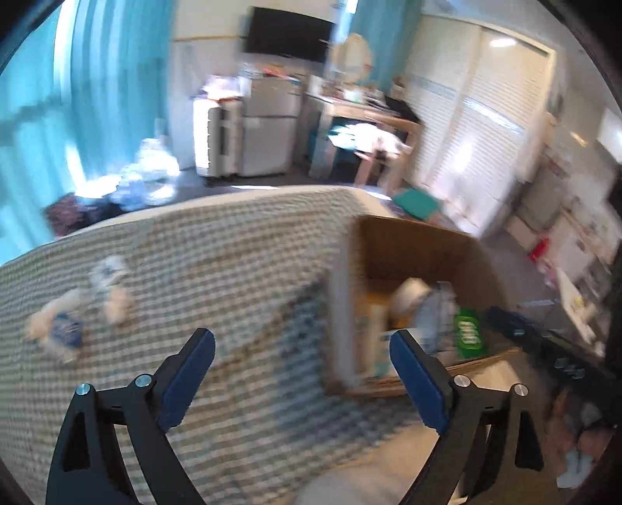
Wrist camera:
distance the checked cloth at (233, 272) and the open cardboard box at (408, 249)
(in centimeters)
=> 31.4 centimeters
distance pixel (247, 193) and pixel (121, 286)
(in centimeters)
=> 35.0 centimeters
distance pixel (157, 271) and pixel (180, 92)
(in centimeters)
=> 174.7 centimeters
distance pixel (392, 120) and pixel (161, 154)
(in centimeters)
=> 149.6 centimeters
Does the open cardboard box at (408, 249) or pixel (414, 167) sit farther from the camera?
=> Pixel (414, 167)
I'd like to know how much farther pixel (392, 120) is than pixel (157, 271) from where the camera is. (in centimeters)
=> 85.6 centimeters
